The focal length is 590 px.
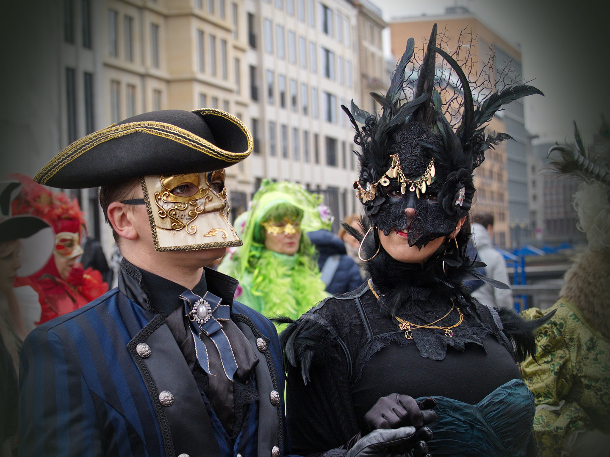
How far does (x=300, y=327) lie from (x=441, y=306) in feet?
1.83

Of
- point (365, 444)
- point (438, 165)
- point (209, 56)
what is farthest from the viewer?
point (209, 56)

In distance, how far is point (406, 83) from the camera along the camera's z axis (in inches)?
88.3

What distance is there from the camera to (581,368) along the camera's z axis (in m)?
3.07

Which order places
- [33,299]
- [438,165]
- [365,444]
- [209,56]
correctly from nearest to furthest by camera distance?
[365,444]
[438,165]
[33,299]
[209,56]

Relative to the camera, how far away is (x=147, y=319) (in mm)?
1902

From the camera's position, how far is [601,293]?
10.3 ft

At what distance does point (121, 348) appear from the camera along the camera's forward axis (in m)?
1.81

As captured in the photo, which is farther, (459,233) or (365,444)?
(459,233)

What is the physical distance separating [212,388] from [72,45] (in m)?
18.0

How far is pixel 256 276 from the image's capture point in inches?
190

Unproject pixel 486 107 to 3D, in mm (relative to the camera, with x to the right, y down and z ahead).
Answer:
(695, -464, 2246)

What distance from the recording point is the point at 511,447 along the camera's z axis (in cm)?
207

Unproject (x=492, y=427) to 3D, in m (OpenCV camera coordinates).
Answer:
(0.65, 0.69, 2.03)

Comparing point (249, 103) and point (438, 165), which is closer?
point (438, 165)

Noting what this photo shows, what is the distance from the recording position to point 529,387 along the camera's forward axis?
10.4 ft

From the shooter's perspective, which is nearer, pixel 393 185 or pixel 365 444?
pixel 365 444

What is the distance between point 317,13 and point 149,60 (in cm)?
1768

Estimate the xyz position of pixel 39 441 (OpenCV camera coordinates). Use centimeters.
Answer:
(-74, 59, 161)

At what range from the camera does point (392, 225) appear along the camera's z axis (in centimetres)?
213

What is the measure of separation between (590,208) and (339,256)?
2.87m

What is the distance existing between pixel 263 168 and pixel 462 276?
28.6 meters

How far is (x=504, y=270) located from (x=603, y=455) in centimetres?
310
